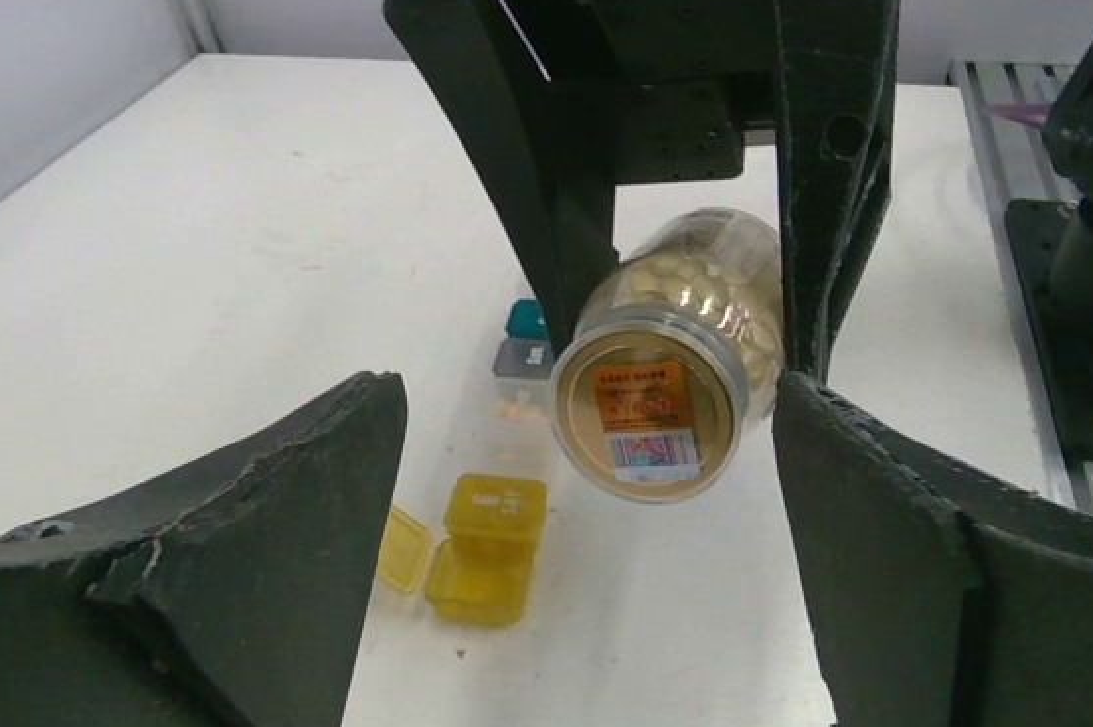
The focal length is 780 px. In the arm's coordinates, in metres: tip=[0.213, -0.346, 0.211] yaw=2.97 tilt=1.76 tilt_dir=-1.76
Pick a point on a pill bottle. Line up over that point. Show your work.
Pill bottle: at (669, 370)
Where the gripper would land: (587, 415)
Error right in the picture ≈ 0.017 m
Error up in the picture ≈ 0.003 m
Picture right, in the arm's axes = (cos(yaw), sin(yaw)) = (cos(2.97), sin(2.97)) = (-0.985, 0.171)
Picture up, in the arm's axes = (-sin(yaw), cos(yaw)) = (-0.171, -0.985)
Move = error right × picture right + error up × picture up = 0.017 × (-0.985, 0.171) + 0.003 × (-0.171, -0.985) = (-0.017, 0.000) m
New position = tip + move = (0.213, -0.346) + (-0.017, 0.000) = (0.196, -0.346) m
Length of the move = √((-0.017)² + 0.000²) = 0.017 m
Lined up before moving (within 0.02 m)? 0.017 < 0.02, so yes
